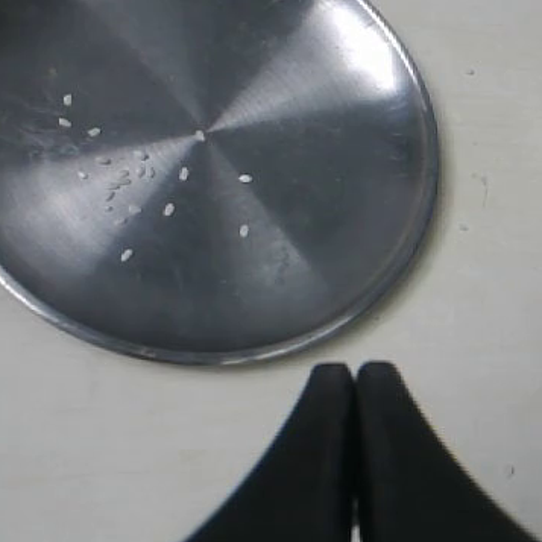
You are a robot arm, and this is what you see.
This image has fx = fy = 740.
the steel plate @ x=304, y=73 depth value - 13.1 in
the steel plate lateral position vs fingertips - 0.8 in left
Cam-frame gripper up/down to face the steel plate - Up
